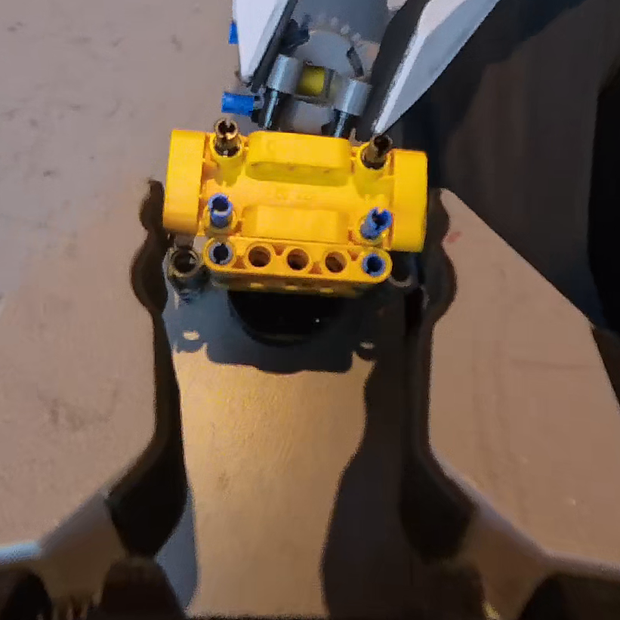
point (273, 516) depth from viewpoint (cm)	15.7
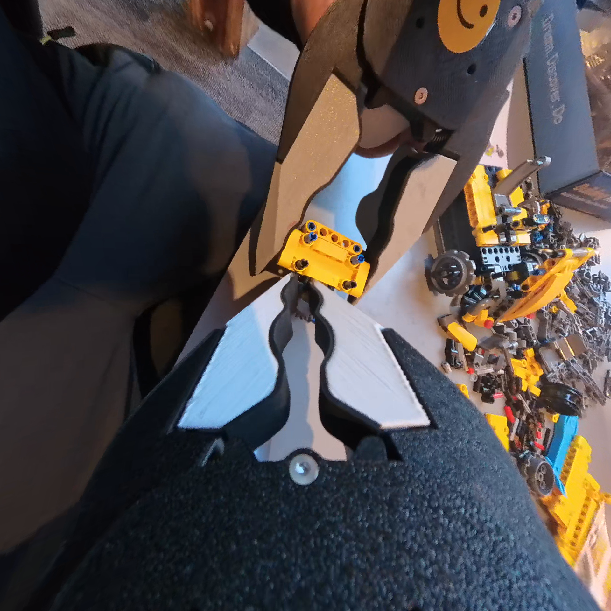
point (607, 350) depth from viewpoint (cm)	33.1
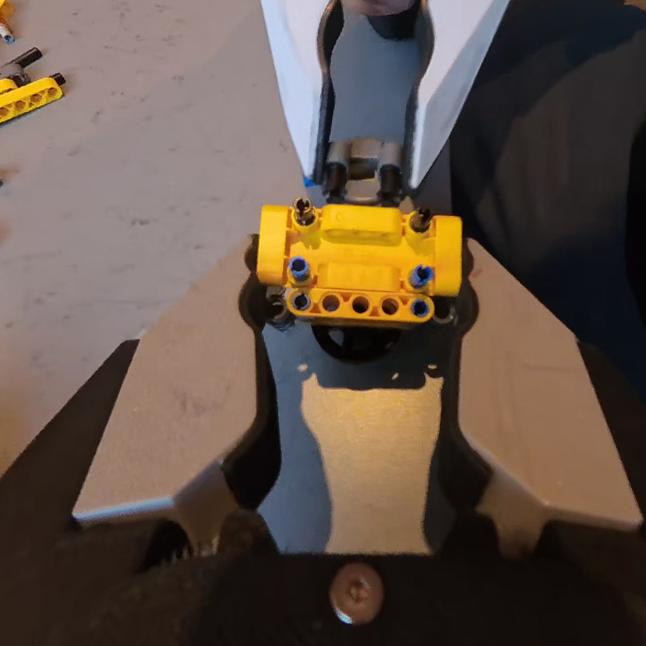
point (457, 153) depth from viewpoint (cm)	30.5
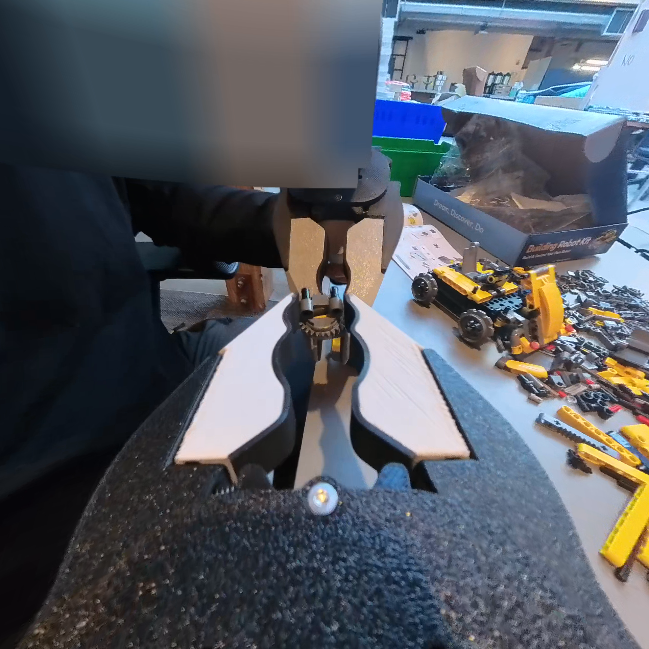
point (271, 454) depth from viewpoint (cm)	7.0
